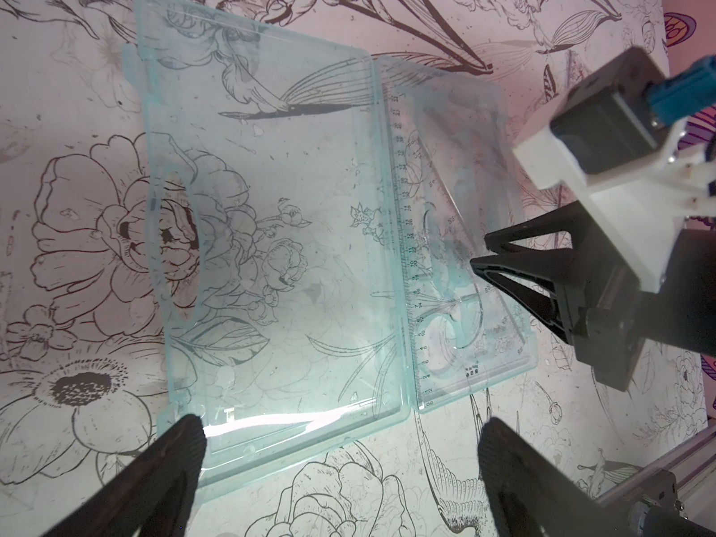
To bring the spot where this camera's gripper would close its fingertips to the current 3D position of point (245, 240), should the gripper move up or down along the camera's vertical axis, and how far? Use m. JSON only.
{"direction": "up", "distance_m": 0.065}

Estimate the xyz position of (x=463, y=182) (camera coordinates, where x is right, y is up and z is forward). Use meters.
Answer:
(0.094, 0.073, 0.274)

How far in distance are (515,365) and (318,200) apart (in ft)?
0.773

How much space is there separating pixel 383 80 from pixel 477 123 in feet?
0.349

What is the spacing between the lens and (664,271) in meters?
0.147

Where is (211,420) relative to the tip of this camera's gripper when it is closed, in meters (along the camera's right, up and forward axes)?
(-0.079, -0.032, 0.072)

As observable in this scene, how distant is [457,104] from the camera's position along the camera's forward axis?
0.277 m

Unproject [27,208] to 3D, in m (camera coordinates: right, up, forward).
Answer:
(-0.157, 0.027, 0.135)

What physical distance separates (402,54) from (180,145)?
0.190 meters

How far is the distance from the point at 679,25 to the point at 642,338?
0.685m

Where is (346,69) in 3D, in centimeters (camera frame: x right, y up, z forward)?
(-0.9, 14.0, 22.3)

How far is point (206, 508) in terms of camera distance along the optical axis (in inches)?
6.46

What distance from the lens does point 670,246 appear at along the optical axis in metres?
0.148

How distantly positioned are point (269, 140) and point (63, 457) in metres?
0.189

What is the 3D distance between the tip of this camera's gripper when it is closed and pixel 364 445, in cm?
13.4

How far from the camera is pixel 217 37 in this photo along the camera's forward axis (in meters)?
0.180

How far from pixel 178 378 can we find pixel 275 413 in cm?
5.9

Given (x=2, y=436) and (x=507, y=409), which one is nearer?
(x=2, y=436)

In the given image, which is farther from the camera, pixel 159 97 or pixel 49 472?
pixel 159 97

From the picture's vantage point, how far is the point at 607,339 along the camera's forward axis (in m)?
0.156

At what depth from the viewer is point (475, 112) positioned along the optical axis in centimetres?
28.8

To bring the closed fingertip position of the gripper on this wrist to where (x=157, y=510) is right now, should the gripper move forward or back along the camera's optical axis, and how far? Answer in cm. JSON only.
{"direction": "back", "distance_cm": 2.0}

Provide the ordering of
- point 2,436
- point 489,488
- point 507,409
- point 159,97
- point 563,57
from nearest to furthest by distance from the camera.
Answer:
point 489,488 < point 2,436 < point 159,97 < point 507,409 < point 563,57

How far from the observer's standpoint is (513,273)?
210 mm

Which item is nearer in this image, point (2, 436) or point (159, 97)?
point (2, 436)

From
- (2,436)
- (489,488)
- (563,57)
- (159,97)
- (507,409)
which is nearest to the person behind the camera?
(489,488)

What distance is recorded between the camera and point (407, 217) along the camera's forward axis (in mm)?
241
